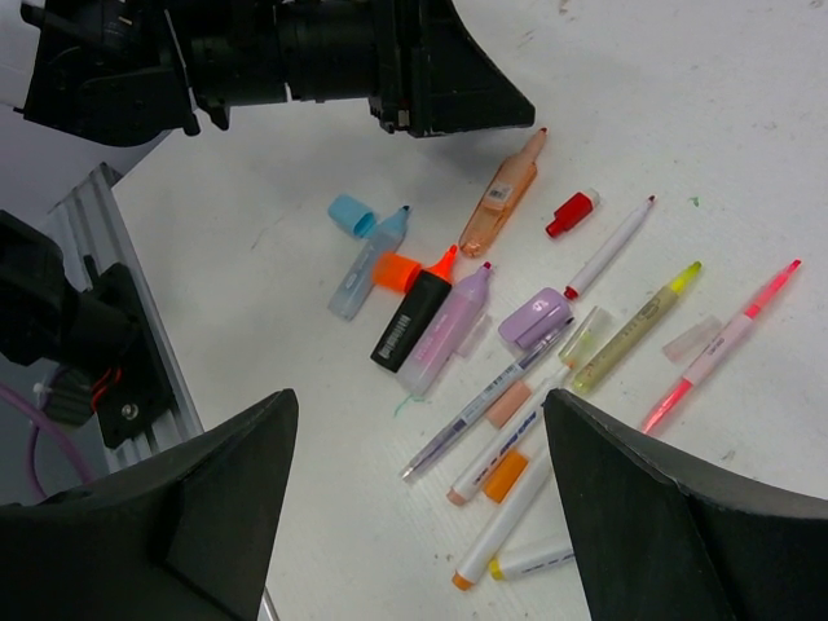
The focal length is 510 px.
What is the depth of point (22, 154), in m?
0.582
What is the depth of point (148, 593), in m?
0.068
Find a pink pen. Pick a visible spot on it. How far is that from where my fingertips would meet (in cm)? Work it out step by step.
Where the fingertips would meet: at (419, 379), depth: about 14.9 cm
Pink pen: at (458, 313), depth: about 34.0 cm
Ahead = object depth - fingertip depth = 34.0 - 14.9 = 19.1 cm
Right of the fingertips: about 2.4 cm
Down from the fingertips: about -2.1 cm
Total distance = sqrt(ahead^2 + right^2 + down^2) = sqrt(19.1^2 + 2.4^2 + (-2.1)^2) = 19.4 cm
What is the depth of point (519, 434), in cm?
29.9
